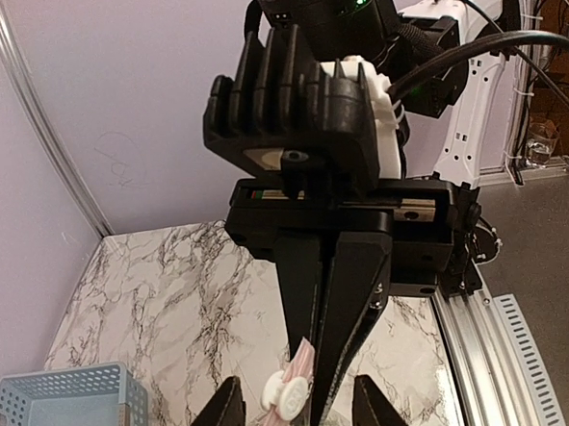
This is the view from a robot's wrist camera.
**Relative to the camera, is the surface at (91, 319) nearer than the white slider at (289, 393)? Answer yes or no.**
No.

